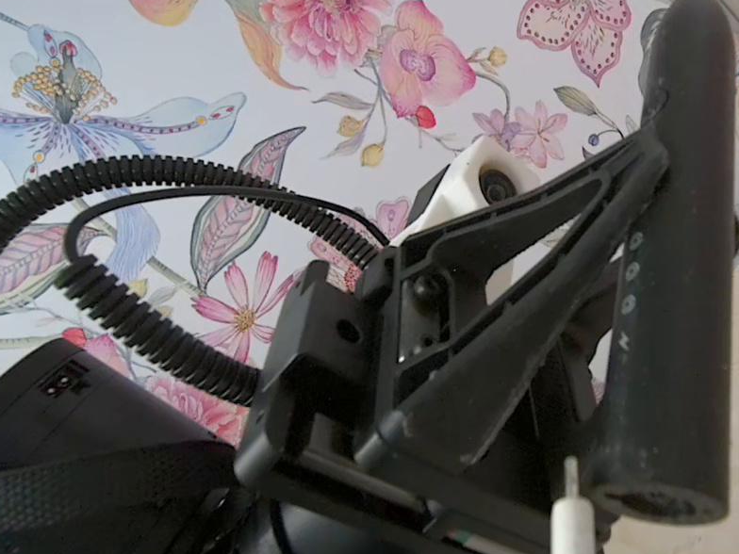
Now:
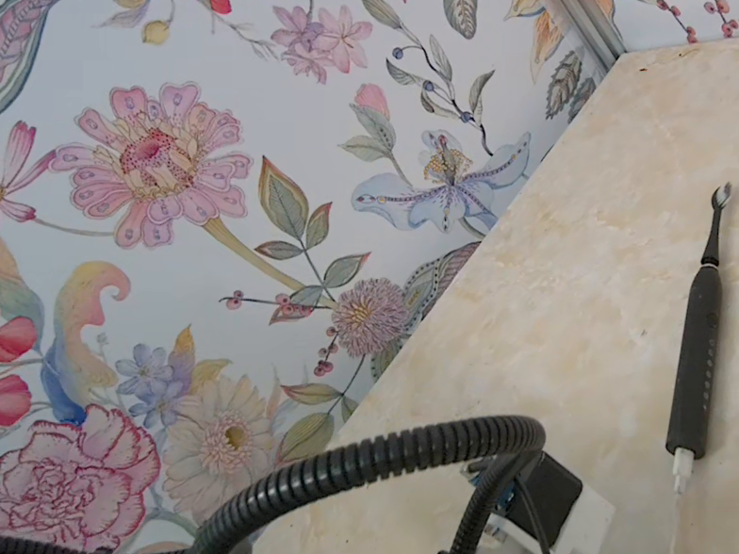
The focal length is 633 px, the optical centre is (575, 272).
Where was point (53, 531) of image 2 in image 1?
out of view
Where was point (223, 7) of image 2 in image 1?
[429, 121]
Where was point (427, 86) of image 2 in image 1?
hidden
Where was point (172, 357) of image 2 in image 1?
hidden
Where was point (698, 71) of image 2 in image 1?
out of view
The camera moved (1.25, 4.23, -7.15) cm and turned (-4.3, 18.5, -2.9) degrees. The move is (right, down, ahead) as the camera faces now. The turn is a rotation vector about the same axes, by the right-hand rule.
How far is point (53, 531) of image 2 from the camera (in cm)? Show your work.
Match in image 1: out of view, so can't triangulate
Depth ≈ 59.6 cm
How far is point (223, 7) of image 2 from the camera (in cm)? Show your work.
Match in image 1: (429, 121)
Lens distortion: small, but non-square pixels can throw off triangulation
Depth ≈ 61.3 cm
